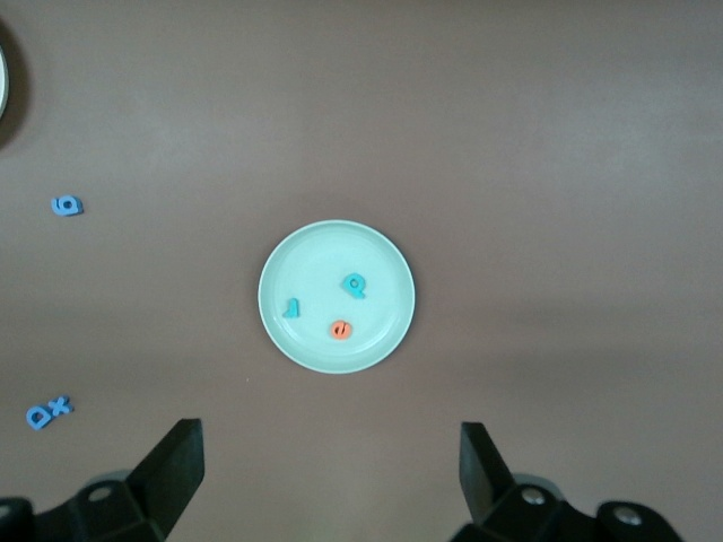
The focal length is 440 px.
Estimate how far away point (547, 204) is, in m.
0.558
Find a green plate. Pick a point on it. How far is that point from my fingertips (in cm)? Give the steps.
Where the fingertips would meet: at (335, 431), depth ≈ 16.4 cm
Green plate: at (384, 252), depth ≈ 55.7 cm
Ahead = object depth − fingertip depth = 55.7 − 16.4 = 39.3 cm
Right of the fingertips ≈ 3.7 cm
Down from the fingertips ≈ -8.6 cm
Distance = √(ahead² + right² + down²) = √(39.3² + 3.7² + (-8.6)²) = 40.4 cm
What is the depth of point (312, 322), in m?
0.578
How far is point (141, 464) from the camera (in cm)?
12.0
